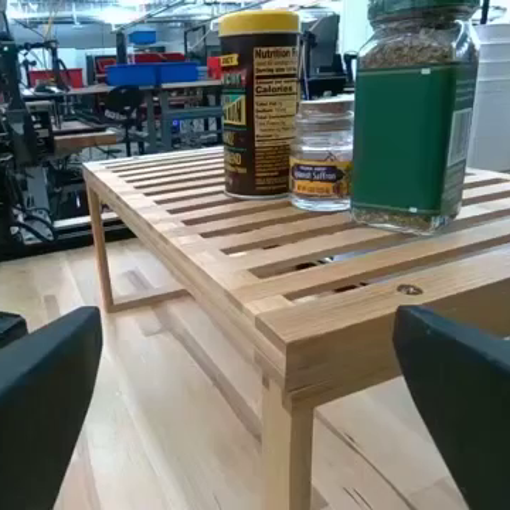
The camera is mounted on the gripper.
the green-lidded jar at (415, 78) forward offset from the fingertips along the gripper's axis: 10.8 centimeters
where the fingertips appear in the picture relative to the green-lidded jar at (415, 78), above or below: Below
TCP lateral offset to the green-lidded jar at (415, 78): Right by 7.7 centimeters
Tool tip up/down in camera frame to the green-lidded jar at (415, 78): Up
